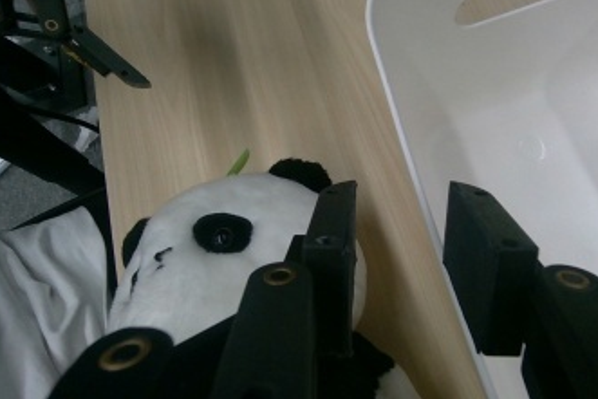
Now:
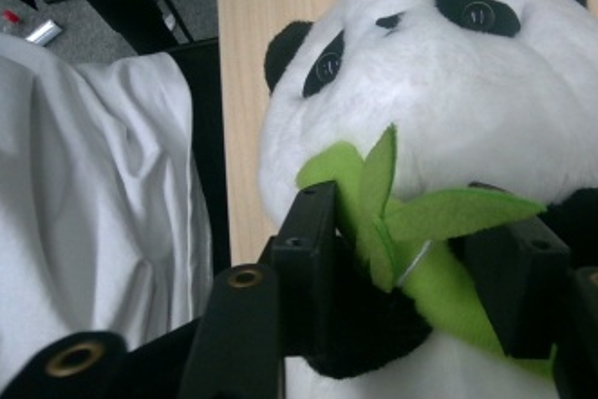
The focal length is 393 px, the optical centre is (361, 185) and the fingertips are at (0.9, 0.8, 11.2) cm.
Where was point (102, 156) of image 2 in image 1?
[27, 317]
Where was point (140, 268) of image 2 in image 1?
out of view
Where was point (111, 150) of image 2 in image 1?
[34, 311]
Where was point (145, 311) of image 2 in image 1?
out of view
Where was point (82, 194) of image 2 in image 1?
[10, 356]
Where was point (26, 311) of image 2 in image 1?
out of view
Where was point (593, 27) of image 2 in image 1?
[305, 225]
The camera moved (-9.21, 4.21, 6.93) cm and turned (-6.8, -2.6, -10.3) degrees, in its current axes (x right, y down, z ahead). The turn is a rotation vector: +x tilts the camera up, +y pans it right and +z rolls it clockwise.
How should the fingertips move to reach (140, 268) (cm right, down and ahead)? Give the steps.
Match in image 1: out of view, so can't triangulate
Estimated depth ≈ 26.1 cm
Right of the camera ≈ -14.9 cm
Down from the camera ≈ 5.6 cm
From the fingertips = (right, down, depth) − fingertips = (-14.9, 5.6, 26.1) − (0.9, 0.8, 11.2) = (-15.8, 4.8, 14.9) cm
Between the fingers? no
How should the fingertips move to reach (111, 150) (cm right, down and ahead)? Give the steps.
Match in image 1: (34, 311)
Lens distortion: small
Without the rotation = (34, 311) rotated by (6.8, 2.6, 10.3) degrees = (57, 203)
Shift in x = 57 − 111 = -54 px
Pixels from centre = 57 − 361 = -304 px
Depth = (focal length × move right − pixels from centre × move ahead) / shift = (393 × (-9.21) − (-304) × 6.93) / (-54) = (-3619.53 − (-2106.72)) / (-54) = -1512.81 / (-54) = 28.0 cm
Right of the camera ≈ -18.0 cm
Down from the camera ≈ -2.5 cm
From the fingertips = (right, down, depth) − fingertips = (-18.0, -2.5, 28.0) − (0.9, 0.8, 11.2) = (-18.9, -3.3, 16.8) cm
Between the fingers? no
